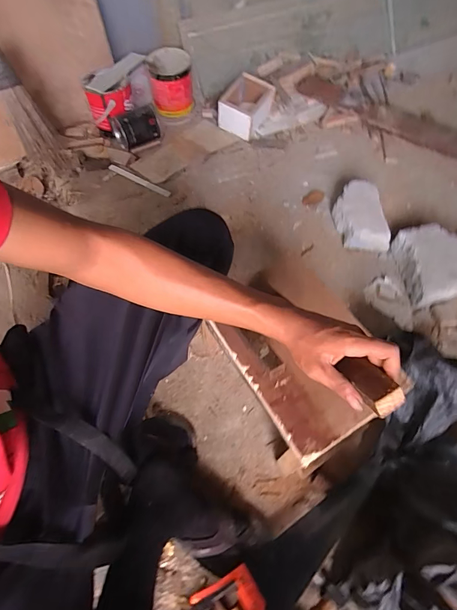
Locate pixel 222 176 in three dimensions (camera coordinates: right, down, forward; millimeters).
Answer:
(-21, -409, 1122)

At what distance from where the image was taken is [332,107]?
1.252m

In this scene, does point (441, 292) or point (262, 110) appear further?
point (262, 110)

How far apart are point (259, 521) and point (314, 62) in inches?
60.48

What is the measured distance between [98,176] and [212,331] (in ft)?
2.495

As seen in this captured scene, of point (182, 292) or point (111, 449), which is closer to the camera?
point (182, 292)

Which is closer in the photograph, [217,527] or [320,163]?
[217,527]

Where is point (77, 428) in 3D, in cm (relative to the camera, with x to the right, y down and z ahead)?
(-18.3, 14.9, 42.7)

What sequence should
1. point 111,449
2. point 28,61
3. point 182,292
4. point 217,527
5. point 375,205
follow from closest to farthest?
point 182,292 → point 111,449 → point 217,527 → point 375,205 → point 28,61

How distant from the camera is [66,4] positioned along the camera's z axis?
100.5cm

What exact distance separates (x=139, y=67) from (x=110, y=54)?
13.6 centimetres

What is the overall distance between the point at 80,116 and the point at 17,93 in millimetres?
301

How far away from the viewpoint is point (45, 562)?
382 mm

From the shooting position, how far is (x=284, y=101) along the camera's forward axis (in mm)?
1313

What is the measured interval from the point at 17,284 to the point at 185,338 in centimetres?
64.9

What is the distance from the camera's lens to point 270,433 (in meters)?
0.742

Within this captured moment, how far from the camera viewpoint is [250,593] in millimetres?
576

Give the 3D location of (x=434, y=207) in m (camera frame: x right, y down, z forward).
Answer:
(0.627, -0.301, 1.096)

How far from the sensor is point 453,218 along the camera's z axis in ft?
3.537

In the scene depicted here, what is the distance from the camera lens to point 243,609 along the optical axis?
0.574m

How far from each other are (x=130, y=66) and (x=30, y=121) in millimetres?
419

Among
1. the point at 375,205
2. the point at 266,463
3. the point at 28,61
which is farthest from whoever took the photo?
the point at 28,61

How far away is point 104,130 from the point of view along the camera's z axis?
1.195 m
